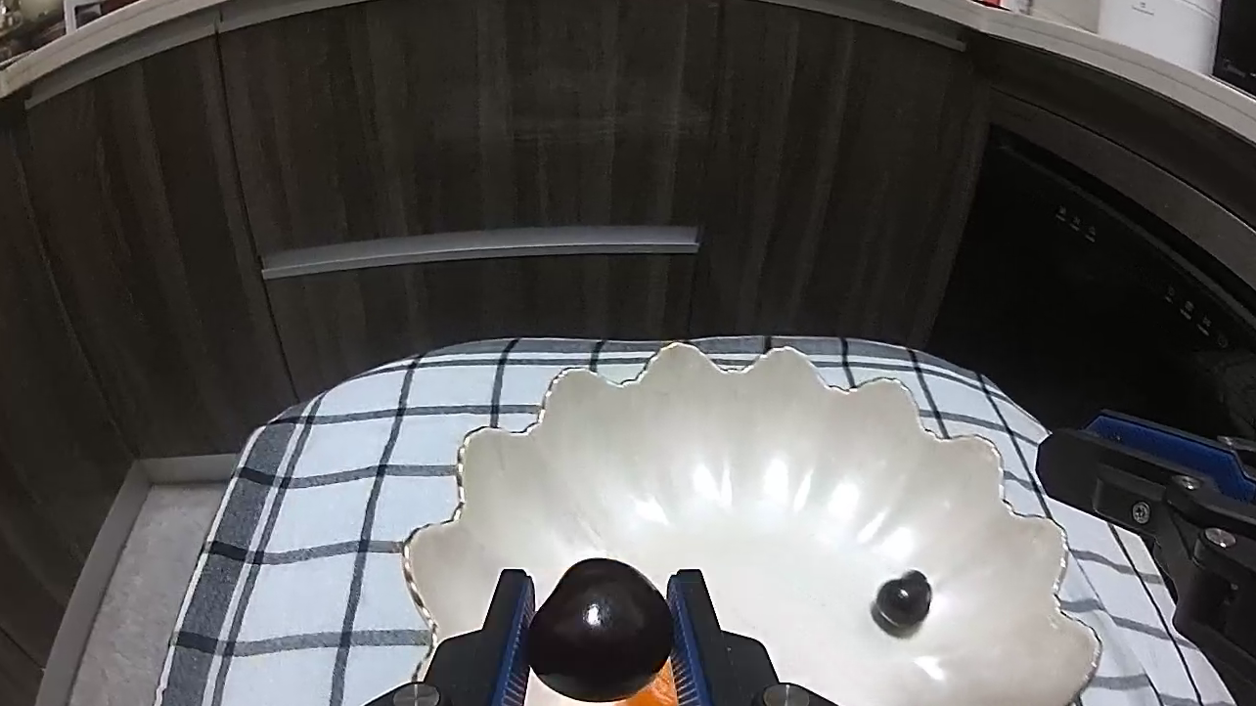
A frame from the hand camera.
the blue-and-white checked cloth at (299, 623) to the dark plum at (598, 640) dist (cm) ... 21.1
the dark plum at (598, 640) width, estimated (cm) ... 2.5
